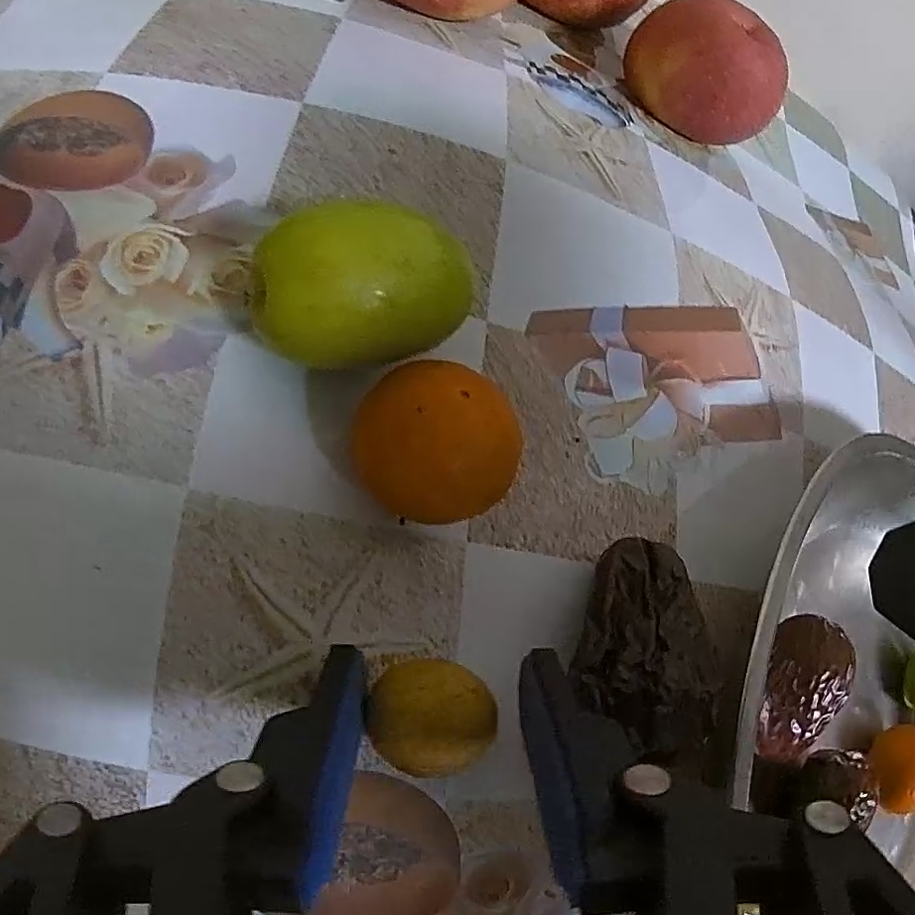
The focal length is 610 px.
80 mm wide hole, the orange at (434, 438) pass or not
Return a boolean.

true

How far into the scene is the metal bowl at (874, 482), counting from the camera, in millimeters?

about 187 mm

How long would a straight line from the metal bowl at (874, 482) to the dark wrinkled fruit at (809, 666) be, in millimeters?

about 90 mm

Tell me the distance from the viewpoint to the dark wrinkled fruit at (809, 666). Answer in millimeters.

about 146 mm

